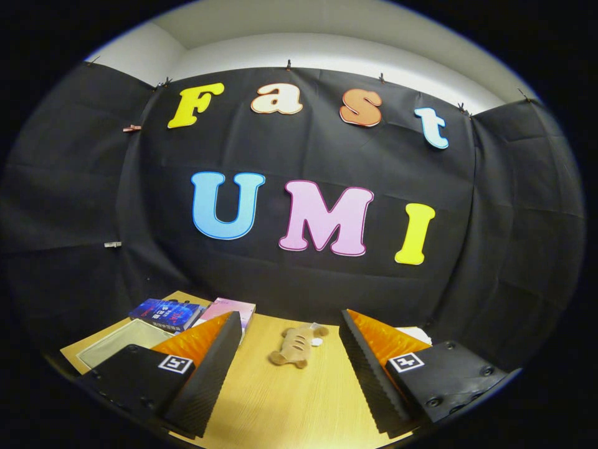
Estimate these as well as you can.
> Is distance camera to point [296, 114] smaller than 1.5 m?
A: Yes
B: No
A: Yes
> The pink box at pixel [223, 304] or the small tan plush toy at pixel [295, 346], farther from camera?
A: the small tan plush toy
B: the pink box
B: the pink box
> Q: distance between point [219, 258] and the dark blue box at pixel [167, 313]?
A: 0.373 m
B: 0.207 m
A: 0.373 m
